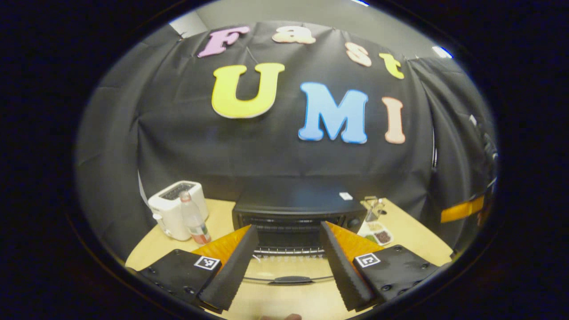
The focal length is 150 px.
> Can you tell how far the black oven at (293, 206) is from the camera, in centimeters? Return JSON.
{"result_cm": 35.1}
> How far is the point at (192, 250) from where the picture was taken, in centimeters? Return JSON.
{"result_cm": 31.7}
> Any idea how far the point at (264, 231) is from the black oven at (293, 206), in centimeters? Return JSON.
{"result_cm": 16.3}
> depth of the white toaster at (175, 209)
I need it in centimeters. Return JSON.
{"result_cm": 32.3}
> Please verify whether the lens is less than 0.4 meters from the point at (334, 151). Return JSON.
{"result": false}
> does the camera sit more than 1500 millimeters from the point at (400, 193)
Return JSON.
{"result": false}
